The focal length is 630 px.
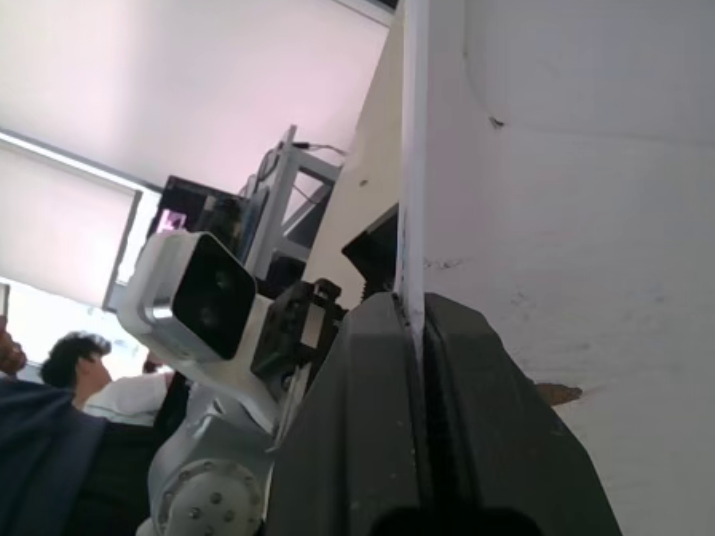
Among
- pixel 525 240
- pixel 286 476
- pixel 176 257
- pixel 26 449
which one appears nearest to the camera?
pixel 286 476

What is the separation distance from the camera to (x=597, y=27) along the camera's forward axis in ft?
0.536

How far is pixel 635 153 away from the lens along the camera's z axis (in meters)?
0.153

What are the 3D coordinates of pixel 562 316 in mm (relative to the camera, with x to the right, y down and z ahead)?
(44, 10, 136)

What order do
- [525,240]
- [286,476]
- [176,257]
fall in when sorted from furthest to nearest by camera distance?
[176,257] → [525,240] → [286,476]

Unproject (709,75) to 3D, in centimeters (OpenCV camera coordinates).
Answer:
(9.3, -5.1, 16.4)

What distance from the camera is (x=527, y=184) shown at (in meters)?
0.146

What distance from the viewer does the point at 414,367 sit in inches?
3.00

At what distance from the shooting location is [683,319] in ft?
0.458

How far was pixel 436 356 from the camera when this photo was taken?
76 mm

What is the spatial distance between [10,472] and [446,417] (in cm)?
102.6

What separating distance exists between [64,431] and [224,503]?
2.679 ft

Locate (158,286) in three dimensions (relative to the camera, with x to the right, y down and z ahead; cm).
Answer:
(-7.7, 0.7, 24.2)

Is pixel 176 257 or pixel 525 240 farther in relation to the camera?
pixel 176 257

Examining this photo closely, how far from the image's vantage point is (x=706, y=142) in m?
0.158

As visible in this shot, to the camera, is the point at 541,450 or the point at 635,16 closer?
the point at 541,450

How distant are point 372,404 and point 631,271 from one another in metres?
0.096

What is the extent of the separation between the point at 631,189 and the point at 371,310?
91 millimetres

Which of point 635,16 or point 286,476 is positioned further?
point 635,16

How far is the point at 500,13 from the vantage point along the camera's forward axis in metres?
0.161

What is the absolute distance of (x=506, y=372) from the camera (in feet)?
0.243

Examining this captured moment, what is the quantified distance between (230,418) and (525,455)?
26.4 cm

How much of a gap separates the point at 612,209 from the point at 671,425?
0.160 feet
